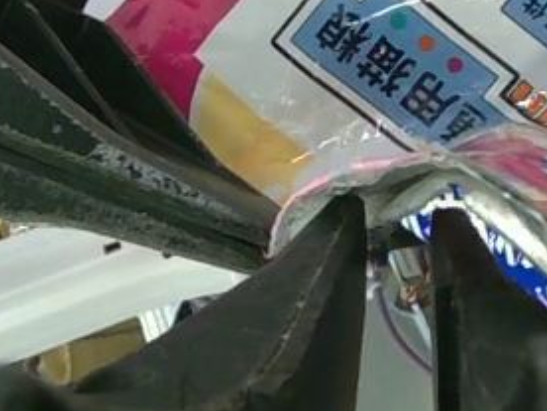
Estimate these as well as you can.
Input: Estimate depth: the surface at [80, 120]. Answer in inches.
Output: The camera is 6.2 inches from the surface at [80, 120].
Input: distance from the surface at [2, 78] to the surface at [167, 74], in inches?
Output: 2.7 inches
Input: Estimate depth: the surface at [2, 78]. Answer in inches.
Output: It's 6.0 inches away.
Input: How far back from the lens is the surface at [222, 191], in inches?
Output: I'd estimate 6.5 inches.
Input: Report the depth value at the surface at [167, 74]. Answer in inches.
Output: Maybe 8.5 inches.
